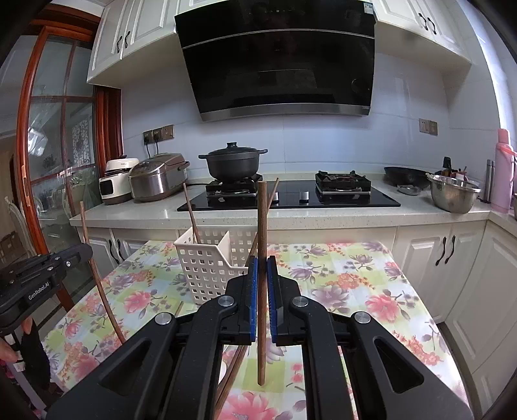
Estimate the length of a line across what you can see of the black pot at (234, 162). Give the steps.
True span ≈ 25.4 cm
Edges: (208, 168), (266, 152)
Span in the image = √((266 − 208)² + (168 − 152)²) = 60 px
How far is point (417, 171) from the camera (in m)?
0.838
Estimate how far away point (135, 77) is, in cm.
98.6
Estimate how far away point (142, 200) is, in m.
0.860
